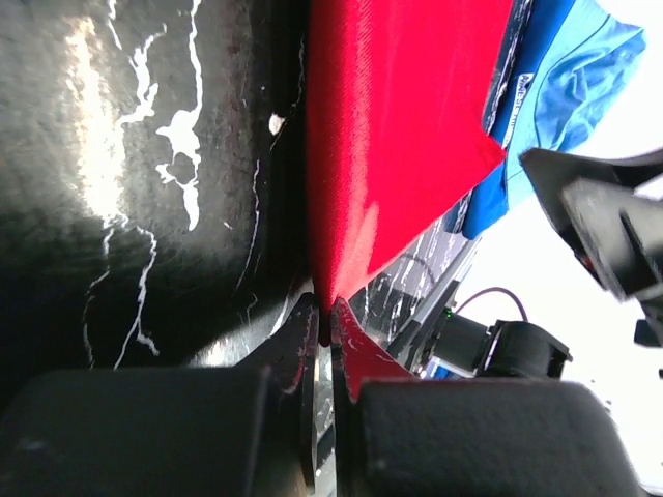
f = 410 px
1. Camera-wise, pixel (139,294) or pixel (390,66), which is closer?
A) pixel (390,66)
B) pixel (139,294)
B) pixel (139,294)
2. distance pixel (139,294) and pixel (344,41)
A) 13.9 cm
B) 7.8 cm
B) 7.8 cm
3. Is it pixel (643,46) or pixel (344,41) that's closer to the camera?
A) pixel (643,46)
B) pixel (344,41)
B) pixel (344,41)
